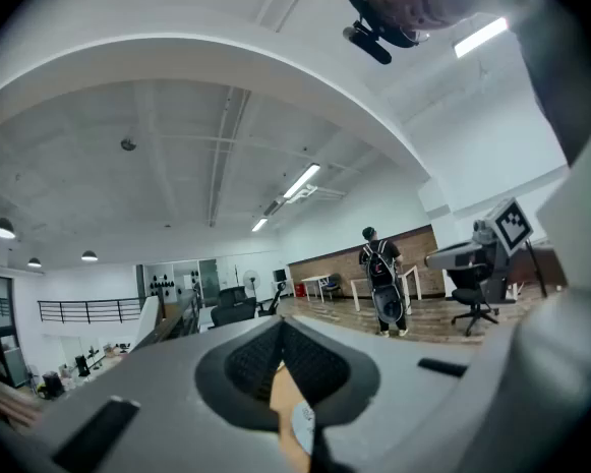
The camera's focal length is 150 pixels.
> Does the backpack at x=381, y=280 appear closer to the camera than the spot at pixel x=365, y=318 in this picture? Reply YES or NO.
YES
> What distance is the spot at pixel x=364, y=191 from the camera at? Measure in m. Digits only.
3.431
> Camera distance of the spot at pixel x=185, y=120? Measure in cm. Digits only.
160.1
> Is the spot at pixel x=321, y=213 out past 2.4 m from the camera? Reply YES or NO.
YES
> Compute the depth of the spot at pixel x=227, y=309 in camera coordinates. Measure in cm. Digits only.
126.4
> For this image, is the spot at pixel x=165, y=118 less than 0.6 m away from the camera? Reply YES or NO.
NO
